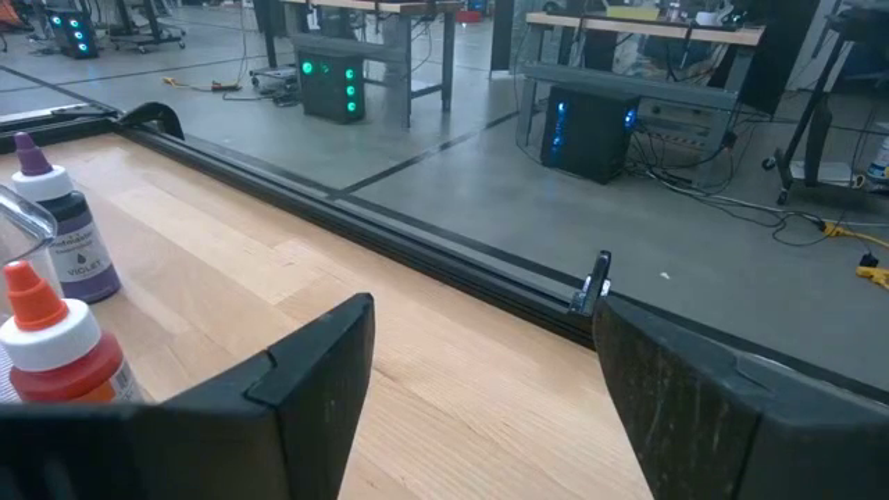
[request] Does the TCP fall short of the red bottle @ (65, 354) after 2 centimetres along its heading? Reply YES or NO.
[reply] YES.
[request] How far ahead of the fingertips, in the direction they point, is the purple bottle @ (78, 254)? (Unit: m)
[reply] 0.186 metres.
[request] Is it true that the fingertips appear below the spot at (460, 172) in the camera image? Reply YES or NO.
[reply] YES.
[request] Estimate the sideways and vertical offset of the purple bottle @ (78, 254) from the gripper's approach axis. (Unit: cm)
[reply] Left 26.1 centimetres, down 5.6 centimetres.
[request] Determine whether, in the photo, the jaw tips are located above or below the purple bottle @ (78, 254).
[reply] Below.
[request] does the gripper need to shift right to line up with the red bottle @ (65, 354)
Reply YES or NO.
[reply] NO.
